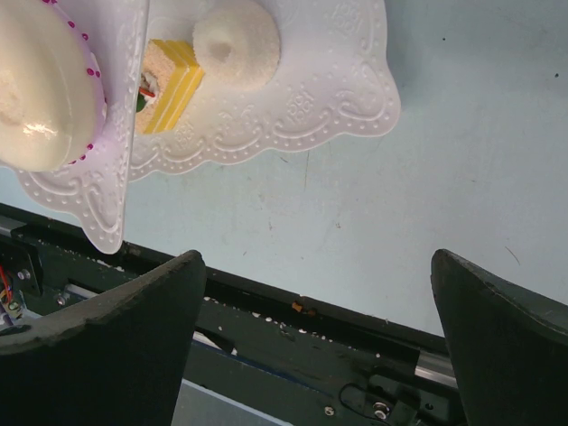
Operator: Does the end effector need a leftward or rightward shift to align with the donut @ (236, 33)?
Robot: left
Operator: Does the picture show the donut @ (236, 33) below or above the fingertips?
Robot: above
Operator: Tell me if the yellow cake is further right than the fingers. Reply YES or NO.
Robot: NO
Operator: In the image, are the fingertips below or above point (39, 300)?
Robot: above
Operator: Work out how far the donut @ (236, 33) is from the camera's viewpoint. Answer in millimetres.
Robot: roughly 238 mm
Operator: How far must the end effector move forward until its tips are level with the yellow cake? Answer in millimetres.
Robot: roughly 154 mm
